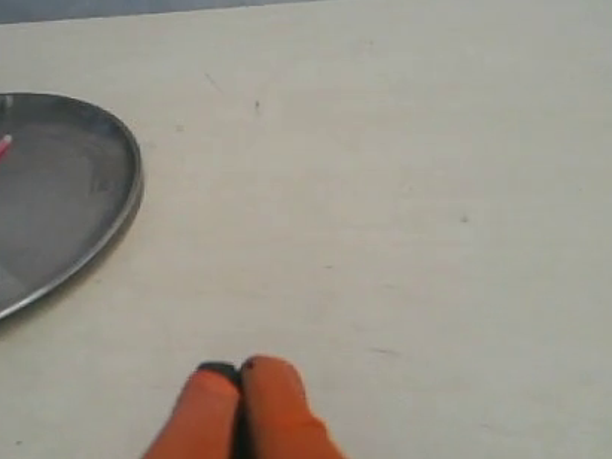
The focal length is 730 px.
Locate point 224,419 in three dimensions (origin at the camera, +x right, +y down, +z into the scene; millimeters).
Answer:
(-10, 24, 94)

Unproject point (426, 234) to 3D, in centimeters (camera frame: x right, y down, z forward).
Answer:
(6.6, 0.3, 40.9)

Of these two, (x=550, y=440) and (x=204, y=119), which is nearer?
(x=550, y=440)

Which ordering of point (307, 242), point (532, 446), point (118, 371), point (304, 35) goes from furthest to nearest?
point (304, 35)
point (307, 242)
point (118, 371)
point (532, 446)

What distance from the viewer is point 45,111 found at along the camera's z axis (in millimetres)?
540

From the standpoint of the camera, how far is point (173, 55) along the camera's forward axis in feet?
2.06

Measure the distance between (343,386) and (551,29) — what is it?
15.38 inches

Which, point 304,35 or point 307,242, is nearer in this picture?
point 307,242

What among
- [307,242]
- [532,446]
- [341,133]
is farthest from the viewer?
[341,133]

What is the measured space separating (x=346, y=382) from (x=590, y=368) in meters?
0.10

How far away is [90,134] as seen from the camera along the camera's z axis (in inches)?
20.18

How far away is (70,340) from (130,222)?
0.09 metres

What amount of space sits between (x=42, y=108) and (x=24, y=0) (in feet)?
1.28

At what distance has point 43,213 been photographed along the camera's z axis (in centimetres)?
44.8

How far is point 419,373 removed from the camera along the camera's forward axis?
1.096 feet

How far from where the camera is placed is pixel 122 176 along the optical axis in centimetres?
46.5

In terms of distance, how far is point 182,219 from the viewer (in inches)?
17.30

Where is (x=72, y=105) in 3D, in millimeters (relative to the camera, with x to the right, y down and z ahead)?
(-174, -93, 535)

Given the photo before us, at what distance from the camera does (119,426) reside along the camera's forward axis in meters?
0.32

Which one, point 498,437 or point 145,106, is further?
point 145,106

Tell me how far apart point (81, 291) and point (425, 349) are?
18.6cm

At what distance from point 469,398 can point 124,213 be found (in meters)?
0.22

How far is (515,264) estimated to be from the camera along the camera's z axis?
0.39 meters
